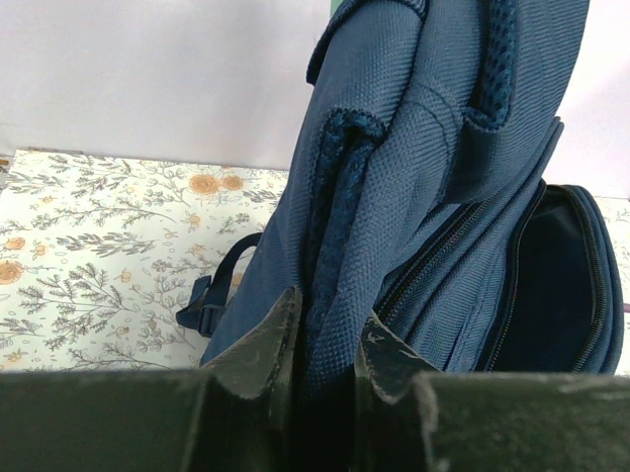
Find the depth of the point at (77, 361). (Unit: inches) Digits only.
17.4
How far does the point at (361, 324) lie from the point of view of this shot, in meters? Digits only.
0.091
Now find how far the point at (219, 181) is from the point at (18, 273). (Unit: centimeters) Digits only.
26.9
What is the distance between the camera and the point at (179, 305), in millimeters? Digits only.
505
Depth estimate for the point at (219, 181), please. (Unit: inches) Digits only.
25.0
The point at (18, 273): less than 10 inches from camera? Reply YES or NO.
NO.
